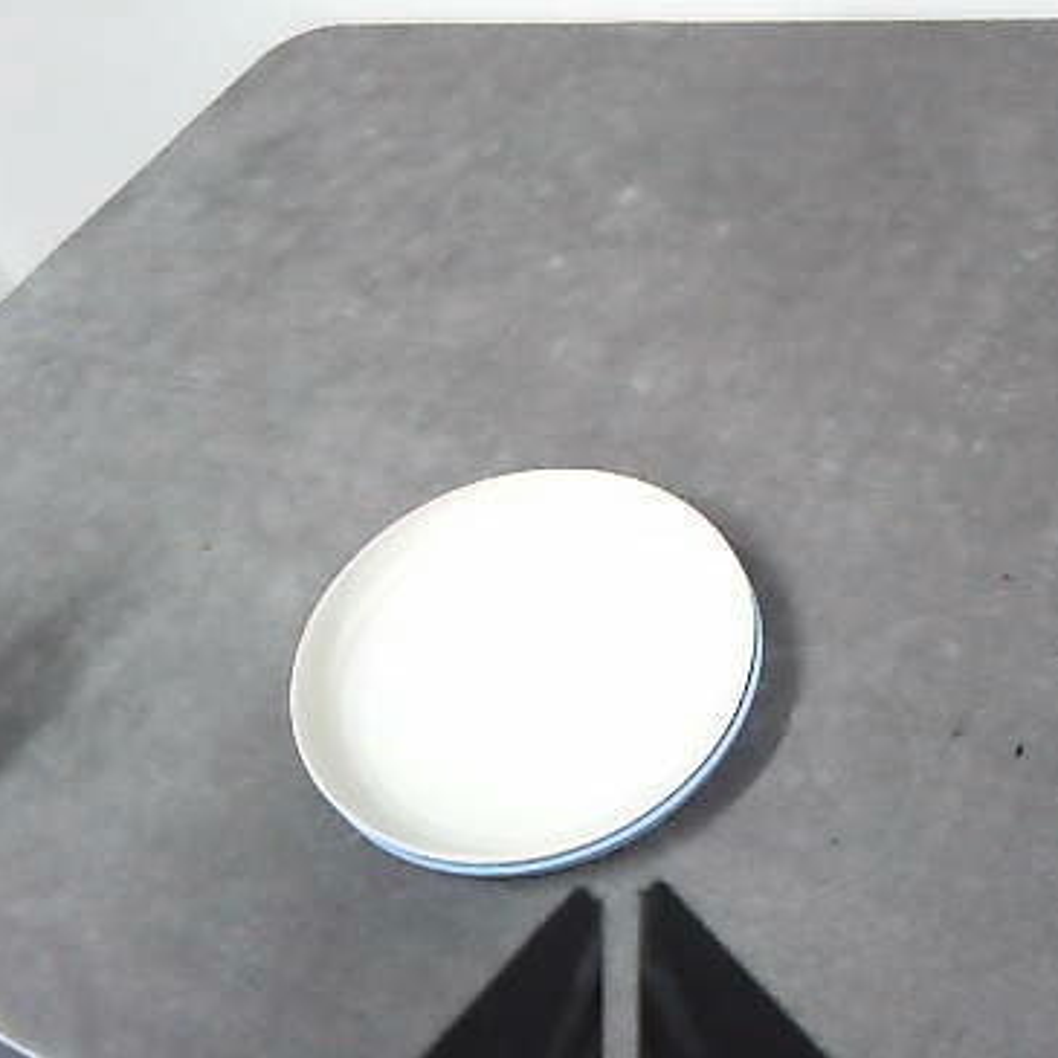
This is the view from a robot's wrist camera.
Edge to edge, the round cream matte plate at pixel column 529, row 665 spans 20cm.
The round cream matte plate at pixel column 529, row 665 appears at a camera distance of 58cm.
